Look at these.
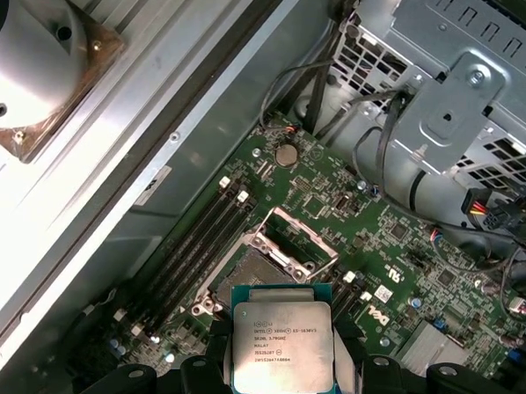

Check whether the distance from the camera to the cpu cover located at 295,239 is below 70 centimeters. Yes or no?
yes
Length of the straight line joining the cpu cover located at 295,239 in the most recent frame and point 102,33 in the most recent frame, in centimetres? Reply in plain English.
Around 27.9 centimeters, point to point.
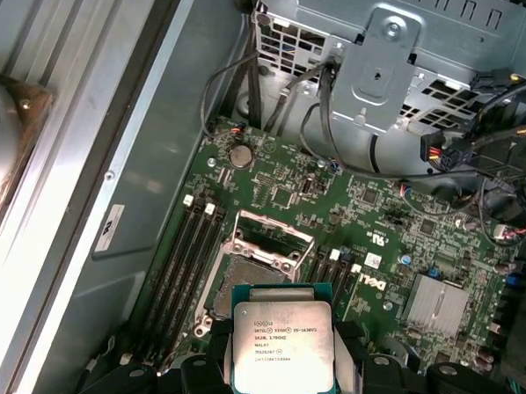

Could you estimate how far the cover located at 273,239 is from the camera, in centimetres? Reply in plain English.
Its depth is about 31.6 centimeters.
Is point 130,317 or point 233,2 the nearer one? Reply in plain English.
Point 233,2 is the nearer one.
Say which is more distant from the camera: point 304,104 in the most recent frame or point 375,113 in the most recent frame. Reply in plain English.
The farther one is point 304,104 in the most recent frame.
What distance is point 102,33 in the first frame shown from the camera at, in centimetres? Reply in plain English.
I'd estimate 34.5 centimeters.
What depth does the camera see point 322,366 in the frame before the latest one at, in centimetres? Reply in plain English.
It's about 14.4 centimeters away.
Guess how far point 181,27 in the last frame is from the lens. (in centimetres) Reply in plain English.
Its depth is about 17.9 centimeters.
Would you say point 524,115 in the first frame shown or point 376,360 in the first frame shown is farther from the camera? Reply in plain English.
My answer is point 524,115 in the first frame shown.
